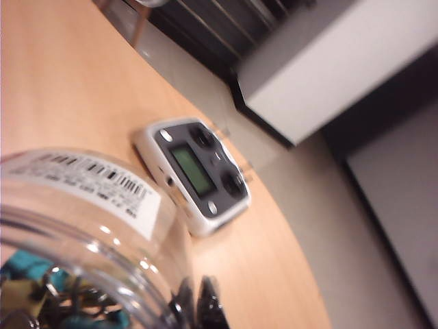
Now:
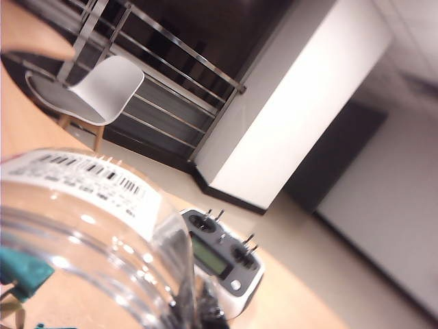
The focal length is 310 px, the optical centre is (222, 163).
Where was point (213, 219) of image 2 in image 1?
[216, 138]
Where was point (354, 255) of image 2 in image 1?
[364, 211]
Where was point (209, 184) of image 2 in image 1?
[245, 103]
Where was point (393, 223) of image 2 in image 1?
[418, 194]
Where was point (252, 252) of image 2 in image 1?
[244, 183]
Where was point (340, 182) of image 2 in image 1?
[380, 138]
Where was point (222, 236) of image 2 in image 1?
[218, 157]
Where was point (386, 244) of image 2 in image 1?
[401, 211]
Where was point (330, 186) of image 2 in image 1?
[369, 139]
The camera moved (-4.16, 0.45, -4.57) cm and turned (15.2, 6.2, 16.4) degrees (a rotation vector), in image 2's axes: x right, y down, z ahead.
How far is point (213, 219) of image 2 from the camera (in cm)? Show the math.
Match in image 1: (216, 138)
Lens distortion: small
With the camera's turn undone = (216, 138) rotated by (-15.2, -6.2, -16.4) degrees = (187, 228)
Shift in x = 187 - 213 = -26 px
Pixels from centre = 187 - 222 = -35 px
Depth = (focal length * move right - pixels from centre * move ahead) / shift = (310 * (-4.16) - (-35) * (-4.57)) / (-26) = (-1289.6 - 159.95) / (-26) = -1449.55 / (-26) = 55.8 cm
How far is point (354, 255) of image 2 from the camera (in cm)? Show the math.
Match in image 1: (364, 211)
Lens distortion: small
With the camera's turn undone = (364, 211) rotated by (-15.2, -6.2, -16.4) degrees = (352, 256)
Shift in x = 352 - 354 = -2 px, too small to triangulate
Depth by eye: about 471.6 cm
